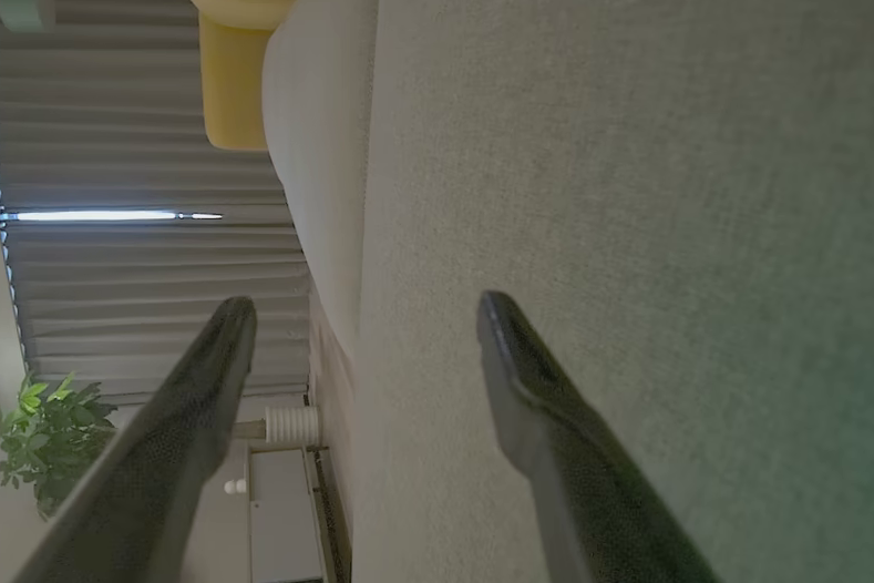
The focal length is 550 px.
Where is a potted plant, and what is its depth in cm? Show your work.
Position in the image: (54, 432)
Edges: (10, 482), (83, 388)
Size in the image = sqrt((83 - 10)**2 + (482 - 388)**2) = 119 px
True size ~ 65.4 cm
Depth = focal length * true size / size in the image = 550 * 65.4 / 119 = 302.3 cm
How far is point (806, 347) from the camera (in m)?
0.099
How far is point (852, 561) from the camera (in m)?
0.094
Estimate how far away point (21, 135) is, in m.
3.293
